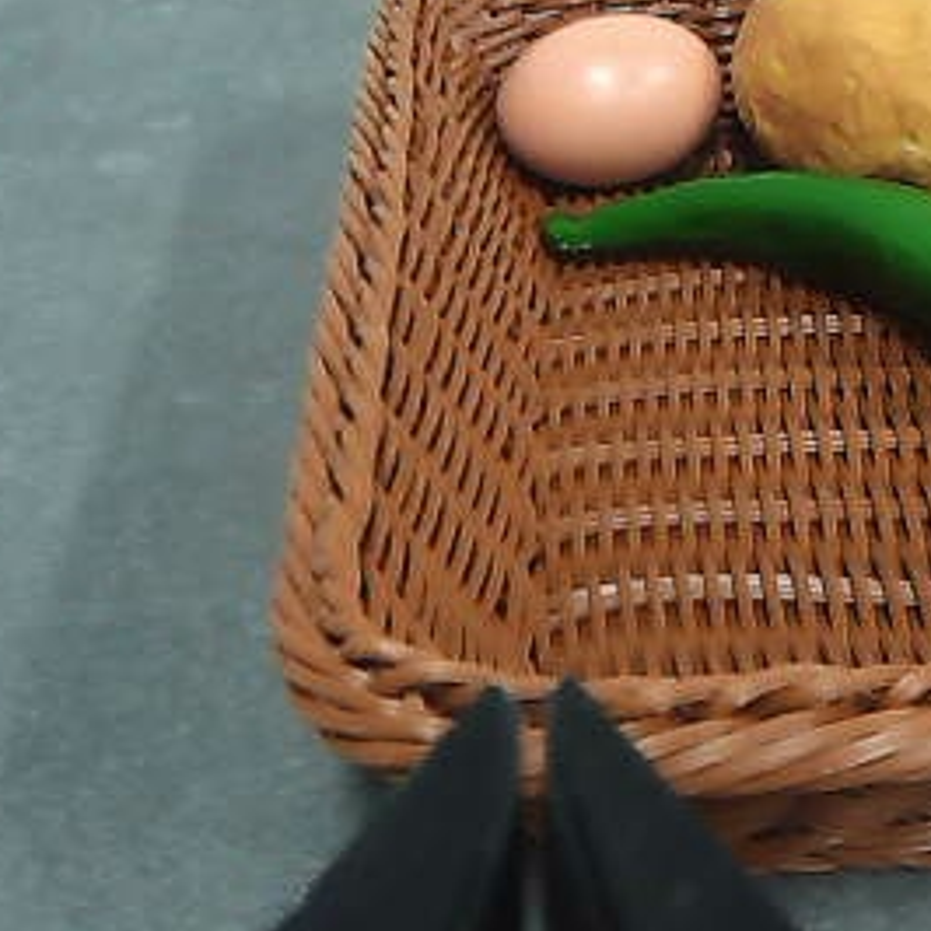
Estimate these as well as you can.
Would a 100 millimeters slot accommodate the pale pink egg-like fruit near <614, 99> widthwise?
yes
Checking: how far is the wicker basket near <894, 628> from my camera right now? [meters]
approx. 0.279 meters
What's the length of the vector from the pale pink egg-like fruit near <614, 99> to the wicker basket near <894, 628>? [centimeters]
approx. 16.8 centimeters
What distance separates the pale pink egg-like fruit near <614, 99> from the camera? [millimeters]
approx. 397 millimeters
